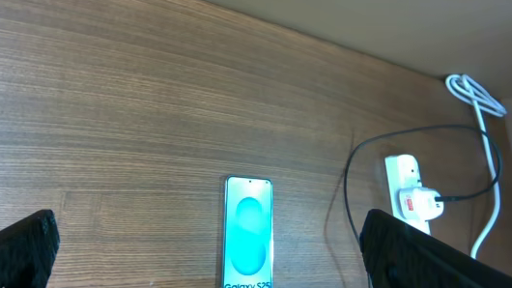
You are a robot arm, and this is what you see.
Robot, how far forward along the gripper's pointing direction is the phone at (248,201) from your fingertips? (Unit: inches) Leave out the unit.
9.7
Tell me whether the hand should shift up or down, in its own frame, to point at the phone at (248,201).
down
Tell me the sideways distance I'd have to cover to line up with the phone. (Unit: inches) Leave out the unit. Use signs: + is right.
1.9
